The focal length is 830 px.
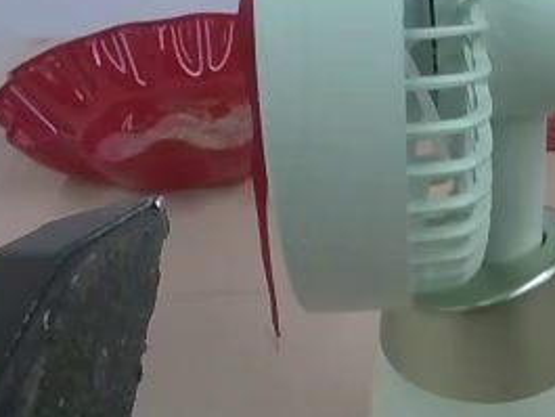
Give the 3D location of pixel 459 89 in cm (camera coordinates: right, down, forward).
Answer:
(3.2, -2.1, 13.9)

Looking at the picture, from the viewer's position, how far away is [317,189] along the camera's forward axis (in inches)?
5.36

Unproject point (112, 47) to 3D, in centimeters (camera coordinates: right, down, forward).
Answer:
(-11.7, -11.7, 61.4)

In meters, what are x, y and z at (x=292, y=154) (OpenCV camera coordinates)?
(0.003, -0.009, 0.133)

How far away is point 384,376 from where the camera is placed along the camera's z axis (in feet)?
0.805

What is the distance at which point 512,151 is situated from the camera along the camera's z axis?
19.3cm

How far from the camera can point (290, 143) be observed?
0.132 m

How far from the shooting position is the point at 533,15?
163 millimetres

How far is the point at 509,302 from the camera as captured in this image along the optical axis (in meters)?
0.209

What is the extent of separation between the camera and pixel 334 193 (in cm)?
13.7

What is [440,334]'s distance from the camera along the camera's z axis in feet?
0.716

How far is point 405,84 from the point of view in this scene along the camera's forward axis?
0.128 metres
